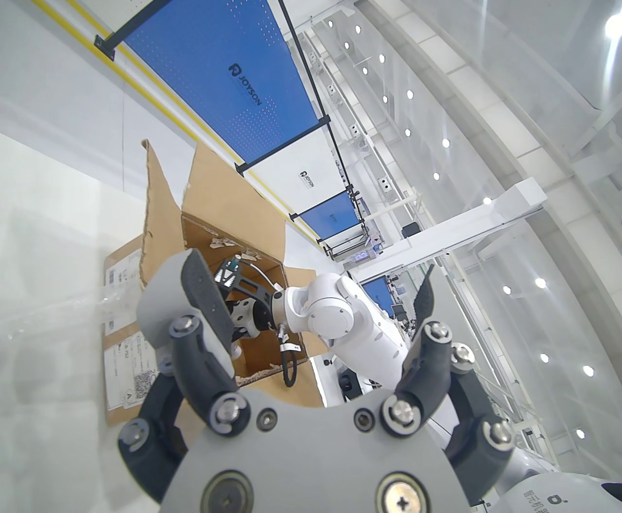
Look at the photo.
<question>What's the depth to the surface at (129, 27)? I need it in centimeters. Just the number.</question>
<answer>130.4</answer>
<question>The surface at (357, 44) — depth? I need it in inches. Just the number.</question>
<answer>316.1</answer>
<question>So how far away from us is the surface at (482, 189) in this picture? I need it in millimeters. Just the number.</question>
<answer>6449</answer>
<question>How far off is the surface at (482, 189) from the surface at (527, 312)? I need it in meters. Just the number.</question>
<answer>3.835</answer>
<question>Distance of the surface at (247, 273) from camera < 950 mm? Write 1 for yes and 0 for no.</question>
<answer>1</answer>
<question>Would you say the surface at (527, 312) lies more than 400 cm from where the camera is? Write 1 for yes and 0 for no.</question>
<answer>1</answer>
